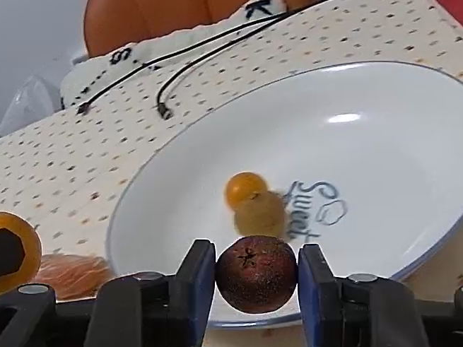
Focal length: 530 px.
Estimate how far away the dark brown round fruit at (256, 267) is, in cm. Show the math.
Actual size ≈ 1.9 cm
Edge pixels: (256, 236), (256, 313)
Size in pixels = 313 - 236 = 77 px
Distance from the camera = focal length × actual size / size in pixels = 530 × 1.9 / 77 = 13.1 cm
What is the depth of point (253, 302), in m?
0.122
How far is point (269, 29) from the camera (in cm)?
59.2
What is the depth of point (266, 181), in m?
0.294
